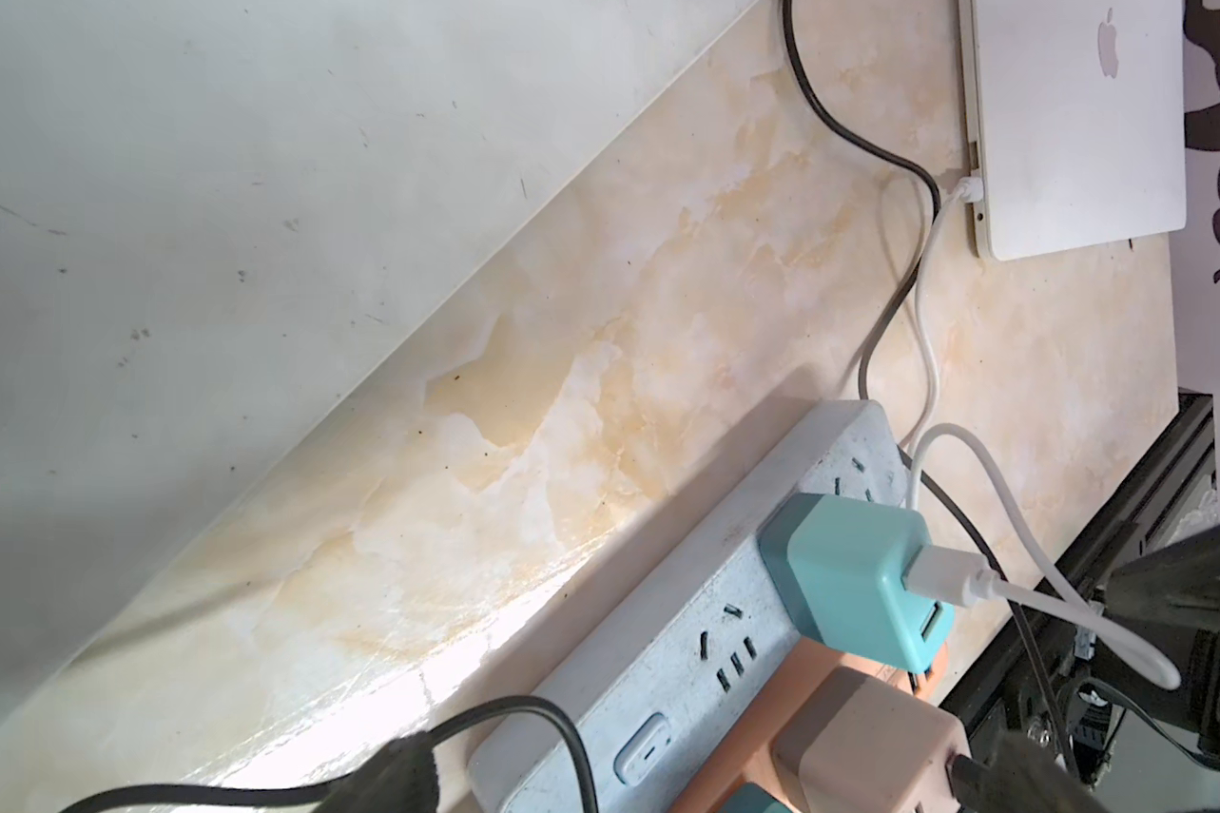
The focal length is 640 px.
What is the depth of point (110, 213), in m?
0.112
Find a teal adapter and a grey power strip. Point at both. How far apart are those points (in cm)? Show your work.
Teal adapter: pixel (842, 547), depth ≈ 17.9 cm
Grey power strip: pixel (658, 682), depth ≈ 17.6 cm
Offset across the image ≈ 6.2 cm
Depth offset = 17.9 - 17.6 = 0.3 cm
Distance = √(offset across the image² + depth offset²) = √(6.2² + 0.3²) = 6.2 cm
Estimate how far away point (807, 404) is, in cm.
25.0
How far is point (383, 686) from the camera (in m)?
0.156
